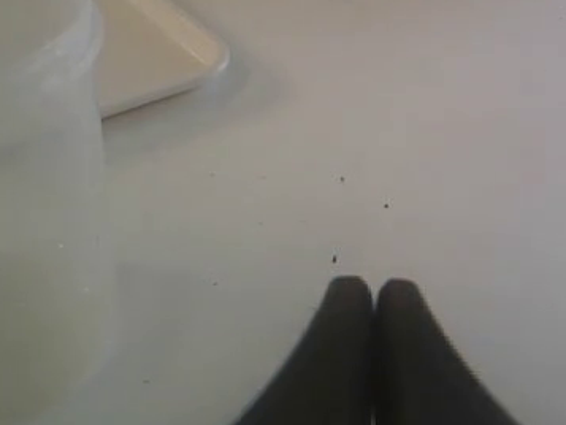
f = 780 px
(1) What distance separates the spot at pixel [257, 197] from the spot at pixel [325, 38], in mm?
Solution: around 146 mm
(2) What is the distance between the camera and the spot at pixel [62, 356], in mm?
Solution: around 247 mm
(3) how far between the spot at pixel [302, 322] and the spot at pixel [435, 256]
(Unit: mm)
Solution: around 64 mm
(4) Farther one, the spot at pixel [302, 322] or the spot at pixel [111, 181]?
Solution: the spot at pixel [111, 181]
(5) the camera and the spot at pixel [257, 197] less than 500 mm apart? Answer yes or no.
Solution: yes
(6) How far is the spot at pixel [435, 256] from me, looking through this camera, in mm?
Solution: around 310 mm
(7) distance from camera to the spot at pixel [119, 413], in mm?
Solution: around 256 mm
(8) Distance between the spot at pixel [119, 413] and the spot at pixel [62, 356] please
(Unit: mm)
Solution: around 26 mm
